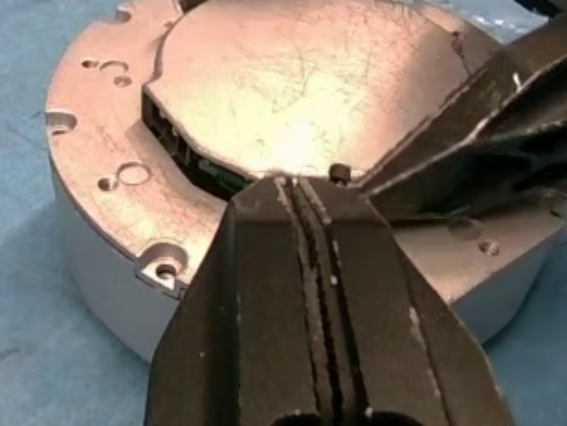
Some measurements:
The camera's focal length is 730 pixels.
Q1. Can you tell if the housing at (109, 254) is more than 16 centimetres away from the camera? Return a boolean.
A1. false

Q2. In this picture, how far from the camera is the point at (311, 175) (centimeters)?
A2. The depth of the point at (311, 175) is 10.6 centimetres.

